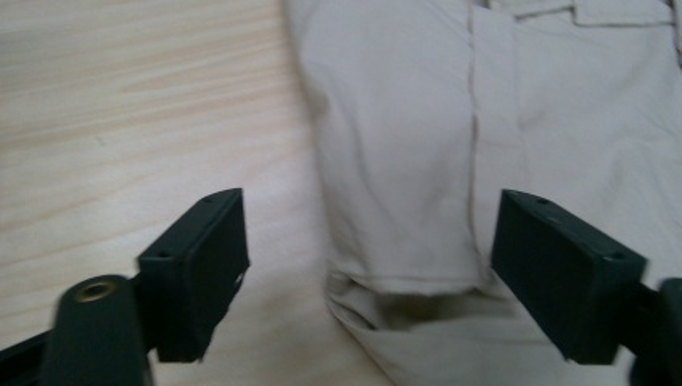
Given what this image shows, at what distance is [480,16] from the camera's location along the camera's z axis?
17.2cm

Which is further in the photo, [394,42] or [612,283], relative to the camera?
[394,42]

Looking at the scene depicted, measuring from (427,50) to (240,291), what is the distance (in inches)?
5.22

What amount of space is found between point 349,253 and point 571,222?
0.061m

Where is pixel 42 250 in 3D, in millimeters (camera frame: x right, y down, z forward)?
(-107, 20, 124)

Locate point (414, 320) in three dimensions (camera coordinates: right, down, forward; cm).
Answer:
(2.3, 4.1, 11.2)

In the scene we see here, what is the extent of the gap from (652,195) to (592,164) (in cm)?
2.3

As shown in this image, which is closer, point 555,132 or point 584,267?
point 584,267

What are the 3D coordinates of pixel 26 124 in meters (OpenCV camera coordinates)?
(-0.134, -0.029, 0.147)

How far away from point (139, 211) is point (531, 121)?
161 millimetres

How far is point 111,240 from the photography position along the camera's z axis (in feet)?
0.414

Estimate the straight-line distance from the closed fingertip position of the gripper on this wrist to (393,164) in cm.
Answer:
2.7

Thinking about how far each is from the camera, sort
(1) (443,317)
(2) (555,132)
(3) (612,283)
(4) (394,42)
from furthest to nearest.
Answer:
(4) (394,42)
(2) (555,132)
(1) (443,317)
(3) (612,283)

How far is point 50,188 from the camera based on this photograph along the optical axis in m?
0.134

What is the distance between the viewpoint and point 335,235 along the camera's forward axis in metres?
0.116

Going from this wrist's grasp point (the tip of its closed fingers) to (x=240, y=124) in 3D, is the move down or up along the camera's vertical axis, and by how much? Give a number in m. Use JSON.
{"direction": "up", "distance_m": 0.037}

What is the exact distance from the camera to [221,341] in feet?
0.370

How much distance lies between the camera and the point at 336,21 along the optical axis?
168 mm

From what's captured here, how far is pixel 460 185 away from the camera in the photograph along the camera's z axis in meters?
0.134

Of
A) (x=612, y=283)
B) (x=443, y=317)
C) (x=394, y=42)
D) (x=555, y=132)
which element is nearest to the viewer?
(x=612, y=283)

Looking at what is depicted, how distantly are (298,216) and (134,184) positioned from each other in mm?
66

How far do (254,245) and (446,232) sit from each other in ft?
0.222

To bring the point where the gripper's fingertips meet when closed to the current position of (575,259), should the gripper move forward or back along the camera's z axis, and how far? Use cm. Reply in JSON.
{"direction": "back", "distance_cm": 4.6}

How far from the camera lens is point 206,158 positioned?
0.141 meters

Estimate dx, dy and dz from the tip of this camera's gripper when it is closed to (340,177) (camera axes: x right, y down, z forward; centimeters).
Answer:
(-1.0, -1.3, 0.8)

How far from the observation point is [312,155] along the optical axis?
0.465 feet

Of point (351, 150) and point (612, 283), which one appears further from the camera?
point (351, 150)
